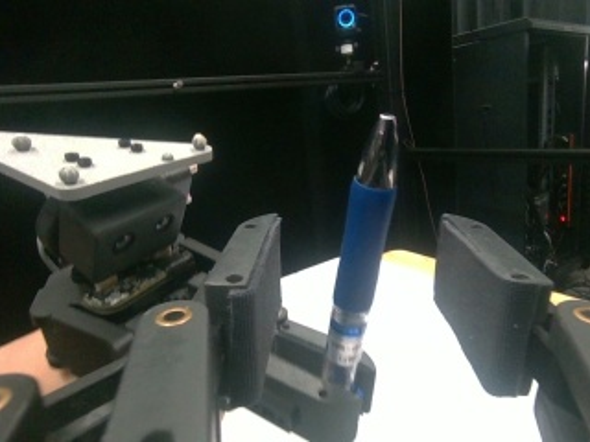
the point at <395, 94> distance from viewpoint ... 139.1 centimetres
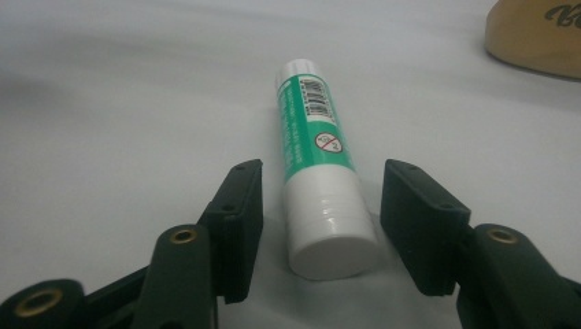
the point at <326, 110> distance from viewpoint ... 11.3 centimetres
